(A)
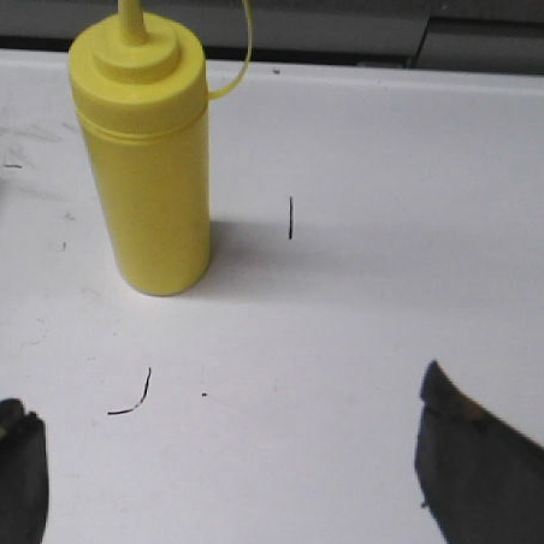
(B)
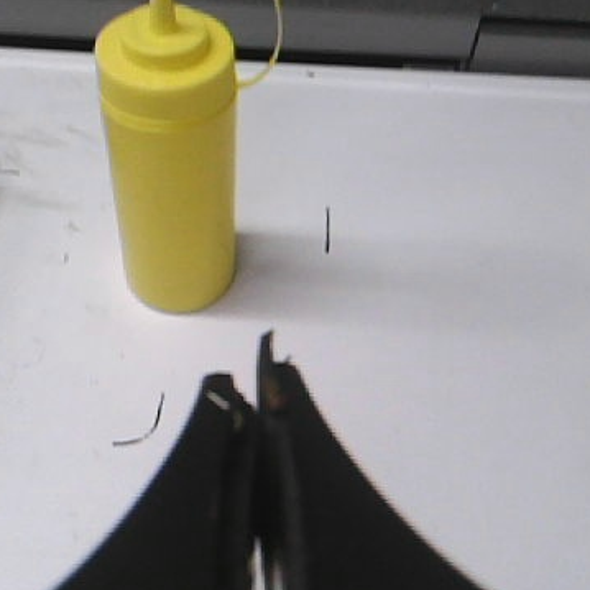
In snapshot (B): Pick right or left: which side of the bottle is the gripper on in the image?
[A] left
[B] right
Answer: [B]
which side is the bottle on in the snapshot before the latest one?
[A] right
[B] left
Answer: [B]
